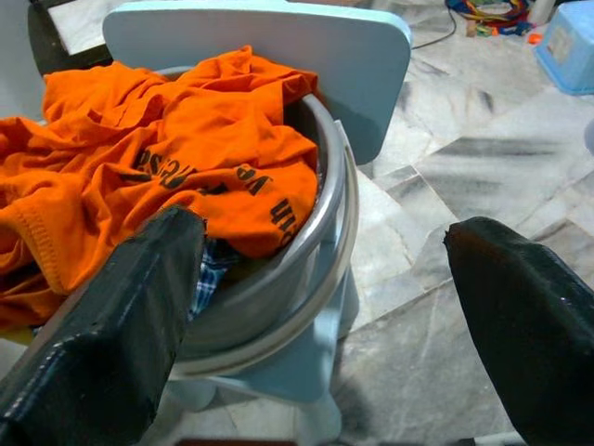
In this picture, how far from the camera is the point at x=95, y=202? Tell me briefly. 240 millimeters from the camera.
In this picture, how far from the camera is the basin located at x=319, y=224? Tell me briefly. 296 millimeters from the camera.
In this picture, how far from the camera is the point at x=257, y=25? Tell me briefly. 411 millimeters from the camera.
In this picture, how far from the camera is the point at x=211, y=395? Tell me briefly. 774 millimeters from the camera.
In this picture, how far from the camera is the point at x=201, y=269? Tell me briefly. 245 millimeters from the camera.
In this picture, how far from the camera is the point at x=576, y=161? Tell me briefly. 1069 millimeters from the camera.
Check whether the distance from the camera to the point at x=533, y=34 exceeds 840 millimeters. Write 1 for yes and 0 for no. 1
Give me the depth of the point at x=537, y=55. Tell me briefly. About 1363 millimeters.
